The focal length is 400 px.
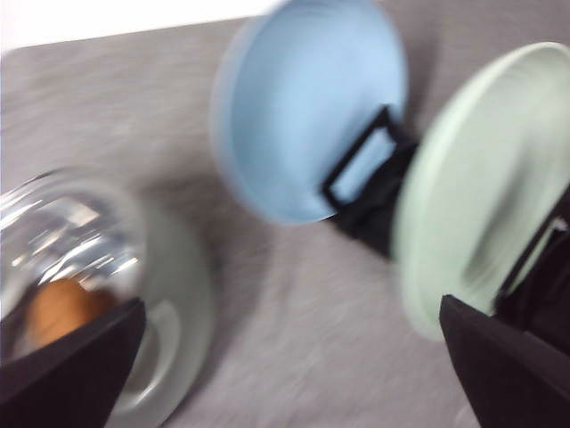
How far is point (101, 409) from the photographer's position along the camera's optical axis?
0.091 m

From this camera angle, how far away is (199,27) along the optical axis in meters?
0.649

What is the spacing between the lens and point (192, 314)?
1.135 feet

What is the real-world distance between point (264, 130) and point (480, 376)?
0.292 m

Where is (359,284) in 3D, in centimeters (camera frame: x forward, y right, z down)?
(39.0, 6.4, 7.0)

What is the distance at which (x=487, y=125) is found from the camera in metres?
0.280

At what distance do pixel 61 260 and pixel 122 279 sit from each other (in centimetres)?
6.4

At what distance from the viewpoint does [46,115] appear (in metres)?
0.684

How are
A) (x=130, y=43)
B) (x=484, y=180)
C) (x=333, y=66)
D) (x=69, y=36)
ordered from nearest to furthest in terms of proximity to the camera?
(x=484, y=180) → (x=333, y=66) → (x=130, y=43) → (x=69, y=36)

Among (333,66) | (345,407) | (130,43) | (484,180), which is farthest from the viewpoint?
(130,43)

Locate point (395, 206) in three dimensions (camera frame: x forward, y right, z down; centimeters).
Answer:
(40.4, 10.3, -0.6)

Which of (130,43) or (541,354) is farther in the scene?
(130,43)

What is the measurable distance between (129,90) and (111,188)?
1.121ft

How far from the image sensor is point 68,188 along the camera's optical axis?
14.94 inches

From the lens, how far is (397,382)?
1.129ft

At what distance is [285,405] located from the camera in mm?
366

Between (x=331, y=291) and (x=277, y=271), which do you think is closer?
(x=331, y=291)

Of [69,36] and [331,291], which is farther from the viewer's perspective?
[69,36]

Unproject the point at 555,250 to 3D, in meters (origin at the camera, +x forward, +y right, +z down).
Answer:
(0.322, 0.208, 0.030)

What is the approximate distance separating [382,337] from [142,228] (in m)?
0.228

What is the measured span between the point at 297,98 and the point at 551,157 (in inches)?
8.42

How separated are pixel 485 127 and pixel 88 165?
0.535 metres

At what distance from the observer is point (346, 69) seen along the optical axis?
383mm
